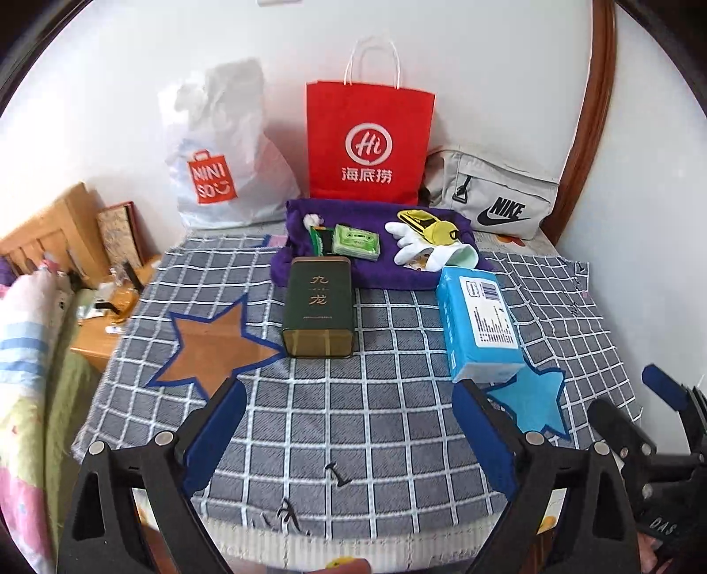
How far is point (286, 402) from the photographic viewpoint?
0.940 feet

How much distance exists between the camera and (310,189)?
0.52 meters

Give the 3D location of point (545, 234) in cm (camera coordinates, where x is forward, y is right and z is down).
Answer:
(68.5, 63.0, -23.3)

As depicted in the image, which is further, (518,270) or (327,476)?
(518,270)

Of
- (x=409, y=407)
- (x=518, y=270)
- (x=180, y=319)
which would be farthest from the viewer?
(x=518, y=270)

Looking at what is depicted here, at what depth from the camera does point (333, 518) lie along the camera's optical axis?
8.12 inches

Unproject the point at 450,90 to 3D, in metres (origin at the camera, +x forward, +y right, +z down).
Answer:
(0.429, 0.224, -0.479)

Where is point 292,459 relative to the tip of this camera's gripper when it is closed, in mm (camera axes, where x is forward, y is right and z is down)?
(115, -59, 123)

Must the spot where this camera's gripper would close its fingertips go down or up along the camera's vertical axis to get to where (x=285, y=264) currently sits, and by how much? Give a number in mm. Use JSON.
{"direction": "up", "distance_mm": 95}

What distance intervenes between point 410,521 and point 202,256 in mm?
500

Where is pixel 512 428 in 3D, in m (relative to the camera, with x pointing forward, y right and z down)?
(0.071, 0.054, 0.040)

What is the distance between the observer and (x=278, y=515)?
0.20 meters

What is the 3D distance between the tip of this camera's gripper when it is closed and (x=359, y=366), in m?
0.20

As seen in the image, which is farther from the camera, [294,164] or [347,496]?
[294,164]

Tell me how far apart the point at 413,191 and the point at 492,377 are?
389mm

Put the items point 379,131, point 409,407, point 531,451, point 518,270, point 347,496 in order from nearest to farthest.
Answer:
point 531,451
point 347,496
point 409,407
point 379,131
point 518,270

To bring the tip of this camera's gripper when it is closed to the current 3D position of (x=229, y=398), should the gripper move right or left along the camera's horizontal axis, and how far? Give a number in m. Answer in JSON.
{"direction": "left", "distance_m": 0.046}

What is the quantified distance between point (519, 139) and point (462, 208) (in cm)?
29.7

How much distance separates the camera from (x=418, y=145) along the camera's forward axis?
43.3 cm

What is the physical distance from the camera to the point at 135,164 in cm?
49.0

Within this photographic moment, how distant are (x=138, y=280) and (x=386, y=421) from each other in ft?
2.39

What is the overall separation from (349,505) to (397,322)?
244 mm

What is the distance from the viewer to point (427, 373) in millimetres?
323

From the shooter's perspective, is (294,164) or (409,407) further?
(294,164)

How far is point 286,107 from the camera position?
45.5 cm

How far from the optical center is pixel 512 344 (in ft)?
0.95

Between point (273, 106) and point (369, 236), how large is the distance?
0.37 metres
